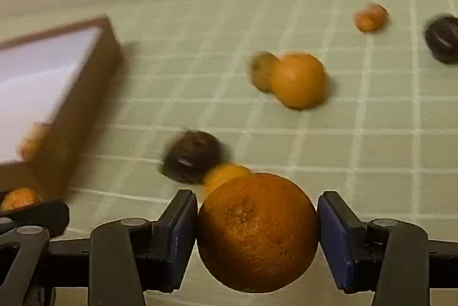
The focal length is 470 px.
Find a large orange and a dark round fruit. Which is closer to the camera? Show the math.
Large orange: at (257, 226), depth: about 12.2 cm
Dark round fruit: at (449, 38), depth: about 33.4 cm
Compare the depths: 12.2 < 33.4
Closer: large orange
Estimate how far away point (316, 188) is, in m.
0.270
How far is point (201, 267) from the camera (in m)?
0.237
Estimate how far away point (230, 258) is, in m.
0.120
